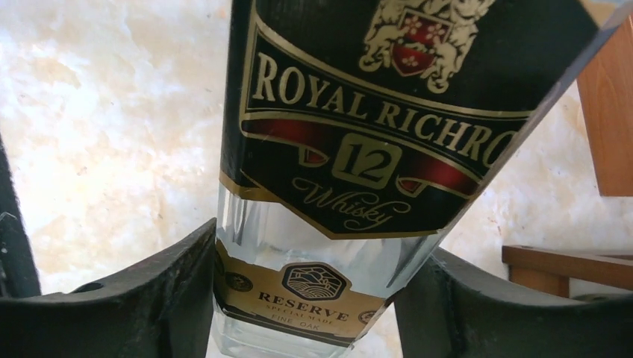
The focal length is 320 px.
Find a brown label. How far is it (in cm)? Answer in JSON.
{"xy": [299, 301], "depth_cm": 9.9}
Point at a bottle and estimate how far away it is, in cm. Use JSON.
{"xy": [392, 93], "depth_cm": 5.6}
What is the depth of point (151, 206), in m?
0.189
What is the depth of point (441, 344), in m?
0.073
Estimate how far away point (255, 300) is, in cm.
10.2
